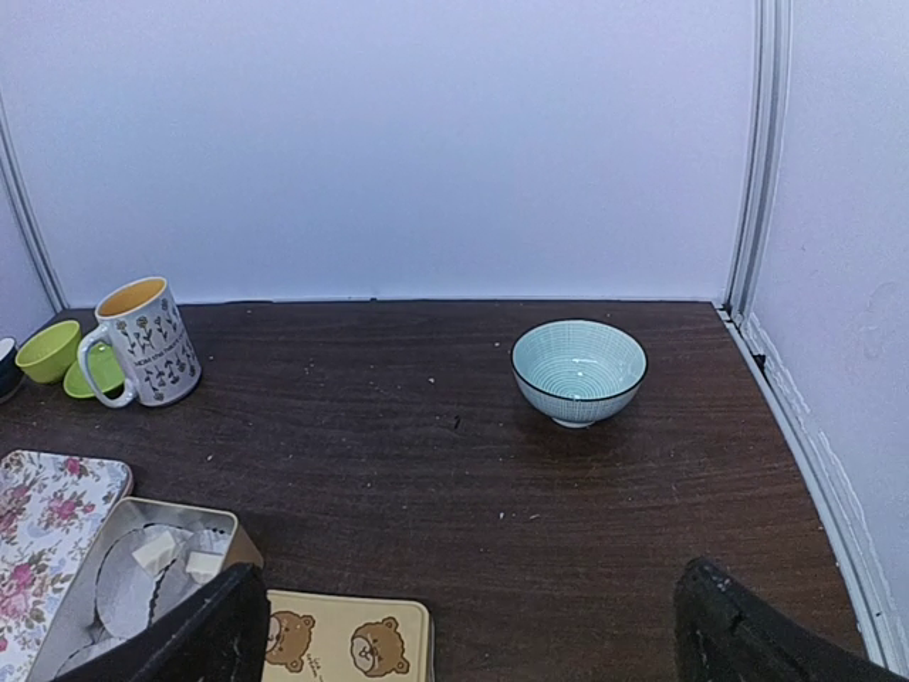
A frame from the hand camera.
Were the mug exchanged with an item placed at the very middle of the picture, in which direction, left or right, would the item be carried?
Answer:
left
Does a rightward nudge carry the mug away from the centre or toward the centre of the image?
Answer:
toward the centre
